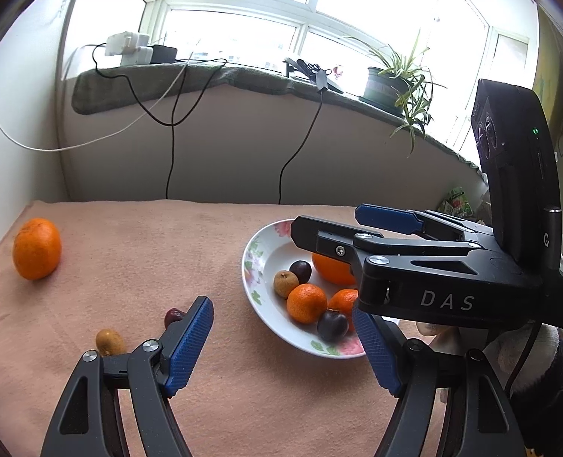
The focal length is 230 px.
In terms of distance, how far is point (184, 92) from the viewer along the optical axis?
322 millimetres

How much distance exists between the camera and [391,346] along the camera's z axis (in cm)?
7.2

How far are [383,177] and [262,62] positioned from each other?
0.891m

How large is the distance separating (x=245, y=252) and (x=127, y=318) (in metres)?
0.132

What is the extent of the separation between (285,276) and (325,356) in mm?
88

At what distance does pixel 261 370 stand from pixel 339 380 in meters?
0.070

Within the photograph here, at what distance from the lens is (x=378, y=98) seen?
19.58 inches

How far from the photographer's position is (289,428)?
126 millimetres

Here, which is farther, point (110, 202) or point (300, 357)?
point (110, 202)

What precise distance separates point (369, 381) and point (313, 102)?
17.98 inches

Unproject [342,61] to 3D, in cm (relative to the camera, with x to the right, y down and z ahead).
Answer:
(33.4, -92.4, 99.0)

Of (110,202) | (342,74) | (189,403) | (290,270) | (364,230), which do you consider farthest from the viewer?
(342,74)

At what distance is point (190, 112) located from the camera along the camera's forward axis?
325 mm

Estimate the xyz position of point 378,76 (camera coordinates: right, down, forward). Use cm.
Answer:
(25.1, -40.1, 46.4)

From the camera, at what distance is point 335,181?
1.762ft

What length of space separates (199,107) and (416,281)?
41.1 centimetres

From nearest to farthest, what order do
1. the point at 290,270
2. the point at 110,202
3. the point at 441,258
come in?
the point at 441,258 < the point at 290,270 < the point at 110,202

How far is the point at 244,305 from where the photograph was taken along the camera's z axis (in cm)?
21.2

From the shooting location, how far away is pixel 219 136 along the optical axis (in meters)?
0.392

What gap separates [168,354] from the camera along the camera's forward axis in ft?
0.216

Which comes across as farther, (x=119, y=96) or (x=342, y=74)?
(x=342, y=74)

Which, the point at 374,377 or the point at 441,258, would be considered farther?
the point at 374,377

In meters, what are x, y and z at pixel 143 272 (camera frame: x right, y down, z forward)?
(-0.143, 0.045, 0.204)
